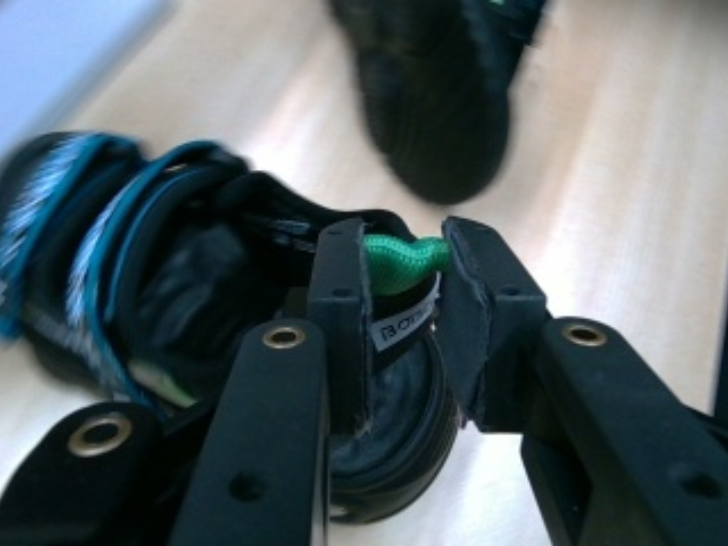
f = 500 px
Operator: Which is farther from the spot the photo was taken from, the spot at [638, 290] or the spot at [401, 376]?
Robot: That's the spot at [638, 290].
Operator: What's the distance to the spot at [538, 30] from the camera position, in centimetres?
Robot: It's about 18.7cm away.
Operator: Which is further off, the spot at [533, 71] or the spot at [447, 83]?
Robot: The spot at [533, 71] is more distant.
Operator: Is it the spot at [522, 522] or the spot at [676, 353] that's closer to the camera?
Robot: Going with the spot at [522, 522].
Operator: how far between the spot at [522, 522] and the spot at [538, 30]
I need it in centimetres.
Robot: I get 18.2cm.
